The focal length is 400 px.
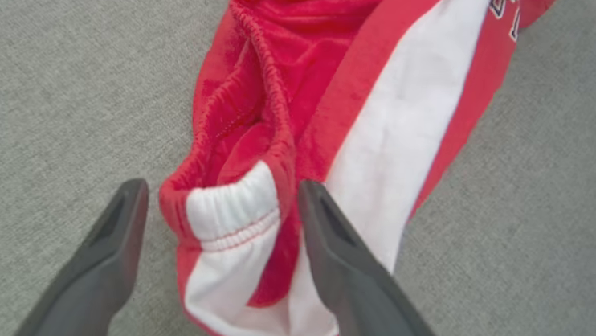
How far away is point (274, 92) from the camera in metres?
0.136

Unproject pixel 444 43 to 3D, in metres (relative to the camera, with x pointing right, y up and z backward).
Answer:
(0.045, 0.039, -0.130)

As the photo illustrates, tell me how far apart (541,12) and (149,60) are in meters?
0.210

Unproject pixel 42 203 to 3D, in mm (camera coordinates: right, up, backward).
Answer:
(-99, -14, -141)

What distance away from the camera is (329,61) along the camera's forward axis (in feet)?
0.568

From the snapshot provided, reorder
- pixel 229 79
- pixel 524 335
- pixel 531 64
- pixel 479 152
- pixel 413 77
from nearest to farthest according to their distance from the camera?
pixel 413 77 < pixel 229 79 < pixel 524 335 < pixel 479 152 < pixel 531 64

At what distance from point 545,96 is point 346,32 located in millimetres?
117

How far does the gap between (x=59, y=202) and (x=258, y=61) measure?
96mm

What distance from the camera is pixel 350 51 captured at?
0.456 ft

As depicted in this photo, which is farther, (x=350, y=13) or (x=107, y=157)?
(x=350, y=13)

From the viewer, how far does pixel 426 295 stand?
168 mm

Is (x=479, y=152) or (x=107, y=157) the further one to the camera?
(x=479, y=152)

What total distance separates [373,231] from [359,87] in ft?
0.153

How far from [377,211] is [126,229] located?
71 millimetres

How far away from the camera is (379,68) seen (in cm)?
13.1

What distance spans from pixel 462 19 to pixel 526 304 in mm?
119

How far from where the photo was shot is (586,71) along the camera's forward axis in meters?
0.238

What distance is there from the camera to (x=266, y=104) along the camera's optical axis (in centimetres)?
15.1

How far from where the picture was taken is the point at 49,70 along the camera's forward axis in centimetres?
16.4

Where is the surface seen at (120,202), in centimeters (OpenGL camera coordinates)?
(-4.1, -0.8, -8.7)

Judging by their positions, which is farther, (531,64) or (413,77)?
(531,64)

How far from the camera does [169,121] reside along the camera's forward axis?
0.542ft

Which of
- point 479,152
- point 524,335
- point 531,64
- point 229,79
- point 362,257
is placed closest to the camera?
point 362,257
